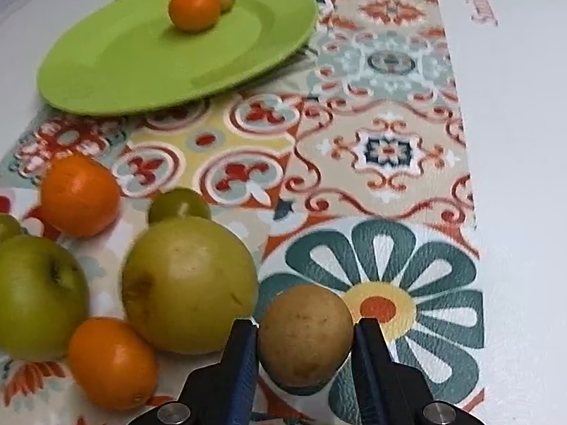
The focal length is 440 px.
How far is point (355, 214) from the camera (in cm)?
19.4
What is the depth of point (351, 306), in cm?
16.4
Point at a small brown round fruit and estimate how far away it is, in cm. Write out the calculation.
Location: (305, 347)
Edges: (264, 311), (343, 364)
Span in pixels = √((343 - 264)² + (364 - 311)²) = 95 px
Actual span ≈ 2.5 cm
Distance = focal length × actual span / span in pixels = 440 × 2.5 / 95 = 11.6 cm
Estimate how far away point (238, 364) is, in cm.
9.1
